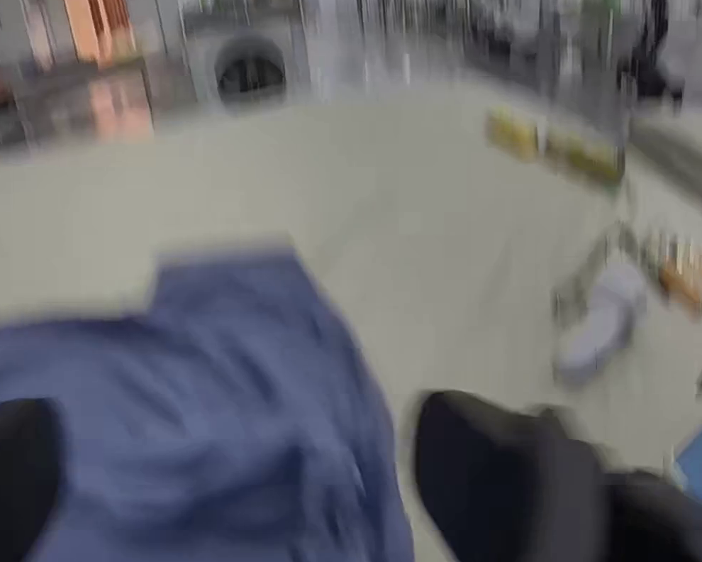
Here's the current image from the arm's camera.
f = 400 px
> Say whether the spot at pixel (142, 550) is located less than 0.1 m from the camera that shot this.
A. No
B. Yes
A. No
> need distance the spot at pixel (142, 550) to the spot at pixel (174, 167)
A. 0.69 m
B. 0.45 m
A. 0.69 m
> Less than 0.3 m between the lens and the spot at pixel (544, 307)?
A. Yes
B. No
B. No
> please estimate depth for the spot at pixel (245, 221)
A. 0.05 m
B. 0.25 m
C. 0.55 m
D. 0.12 m
C. 0.55 m
> what depth is the spot at pixel (252, 515) at
A. 0.74 m
B. 0.36 m
C. 0.52 m
D. 0.25 m
D. 0.25 m
> Find the depth of the spot at pixel (537, 132).
A. 0.73 m
B. 1.78 m
C. 2.77 m
D. 1.14 m
A. 0.73 m
